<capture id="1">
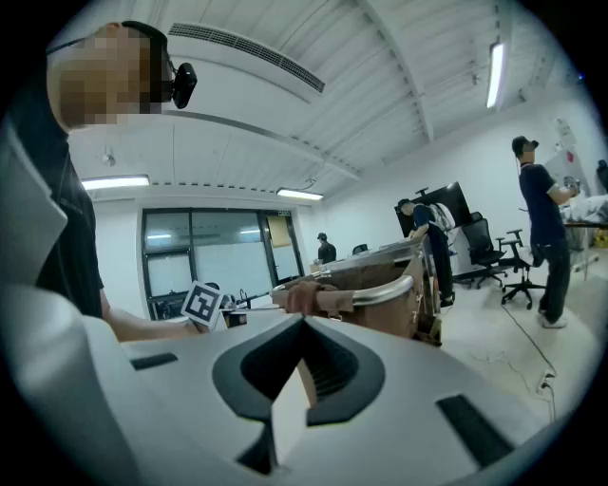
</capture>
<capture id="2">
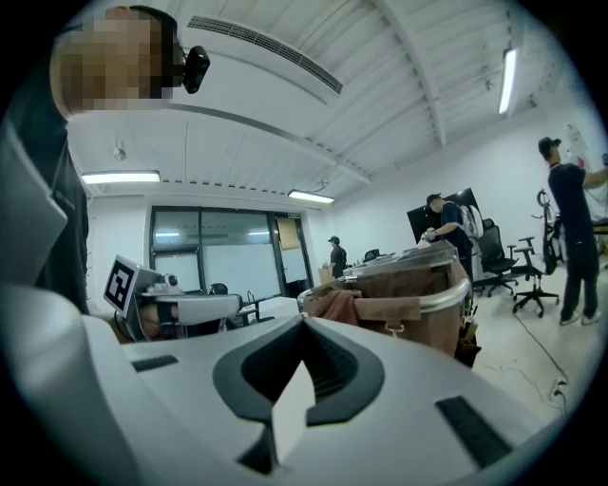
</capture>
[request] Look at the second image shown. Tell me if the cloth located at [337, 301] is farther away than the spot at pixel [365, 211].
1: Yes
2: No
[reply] 2: No
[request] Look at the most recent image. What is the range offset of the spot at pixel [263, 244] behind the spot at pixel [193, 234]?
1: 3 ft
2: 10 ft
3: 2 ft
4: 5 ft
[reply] 1: 3 ft
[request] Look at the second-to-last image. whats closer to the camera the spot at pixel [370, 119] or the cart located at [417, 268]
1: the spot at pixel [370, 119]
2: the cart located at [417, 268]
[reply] 2: the cart located at [417, 268]
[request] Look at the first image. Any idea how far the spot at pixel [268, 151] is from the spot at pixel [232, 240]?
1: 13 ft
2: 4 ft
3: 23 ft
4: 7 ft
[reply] 4: 7 ft
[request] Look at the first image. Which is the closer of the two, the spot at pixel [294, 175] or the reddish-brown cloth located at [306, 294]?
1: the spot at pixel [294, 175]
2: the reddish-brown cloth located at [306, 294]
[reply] 2: the reddish-brown cloth located at [306, 294]
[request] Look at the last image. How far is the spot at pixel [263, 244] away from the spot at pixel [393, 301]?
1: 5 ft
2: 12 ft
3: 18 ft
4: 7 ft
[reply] 2: 12 ft
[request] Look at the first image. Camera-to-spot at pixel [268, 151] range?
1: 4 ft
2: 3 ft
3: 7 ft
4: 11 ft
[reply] 3: 7 ft
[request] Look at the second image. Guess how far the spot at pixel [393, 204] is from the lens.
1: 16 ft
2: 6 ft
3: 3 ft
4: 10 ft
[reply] 4: 10 ft
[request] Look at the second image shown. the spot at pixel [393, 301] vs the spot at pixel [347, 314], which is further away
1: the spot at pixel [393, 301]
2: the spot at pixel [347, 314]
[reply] 2: the spot at pixel [347, 314]
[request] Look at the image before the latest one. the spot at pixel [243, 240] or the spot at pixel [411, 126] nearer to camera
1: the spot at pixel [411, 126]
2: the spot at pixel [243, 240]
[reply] 1: the spot at pixel [411, 126]
